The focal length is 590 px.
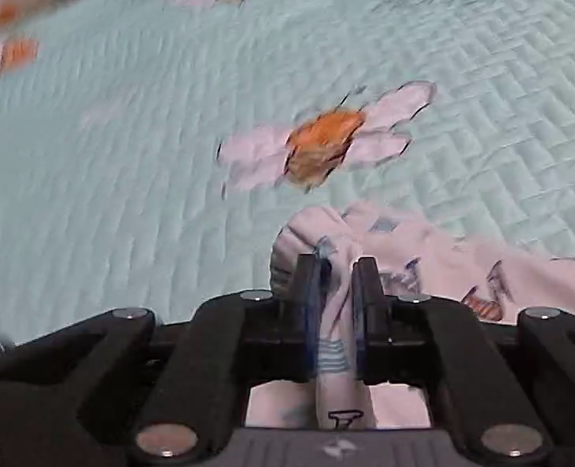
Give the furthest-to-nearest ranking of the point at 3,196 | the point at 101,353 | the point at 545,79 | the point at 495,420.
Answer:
the point at 3,196
the point at 545,79
the point at 101,353
the point at 495,420

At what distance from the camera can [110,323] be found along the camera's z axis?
0.310 ft

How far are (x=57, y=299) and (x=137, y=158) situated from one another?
15.0 centimetres

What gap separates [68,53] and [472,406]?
2.435 ft

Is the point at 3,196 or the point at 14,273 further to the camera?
the point at 3,196

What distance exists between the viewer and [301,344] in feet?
0.328

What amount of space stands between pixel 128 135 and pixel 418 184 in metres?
0.269

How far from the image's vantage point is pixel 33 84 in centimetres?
65.7

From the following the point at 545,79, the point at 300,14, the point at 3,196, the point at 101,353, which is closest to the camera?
the point at 101,353

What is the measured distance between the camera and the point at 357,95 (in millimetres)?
421

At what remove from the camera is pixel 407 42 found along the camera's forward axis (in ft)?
1.519

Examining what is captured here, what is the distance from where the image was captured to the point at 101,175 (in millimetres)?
447

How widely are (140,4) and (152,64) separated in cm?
22.7

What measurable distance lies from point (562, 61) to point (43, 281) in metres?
0.386

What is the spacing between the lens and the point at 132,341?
3.49 inches

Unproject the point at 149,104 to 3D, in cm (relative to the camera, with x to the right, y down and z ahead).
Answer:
(-12.9, -11.5, 52.1)

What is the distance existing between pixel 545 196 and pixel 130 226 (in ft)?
0.849

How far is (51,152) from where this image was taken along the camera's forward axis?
1.669 feet

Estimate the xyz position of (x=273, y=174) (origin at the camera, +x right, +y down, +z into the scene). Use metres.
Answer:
(-0.009, -0.038, 0.378)

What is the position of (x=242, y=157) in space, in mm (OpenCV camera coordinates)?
(-31, -52, 406)

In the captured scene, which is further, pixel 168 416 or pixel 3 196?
pixel 3 196

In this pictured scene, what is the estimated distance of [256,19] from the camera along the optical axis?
23.74 inches
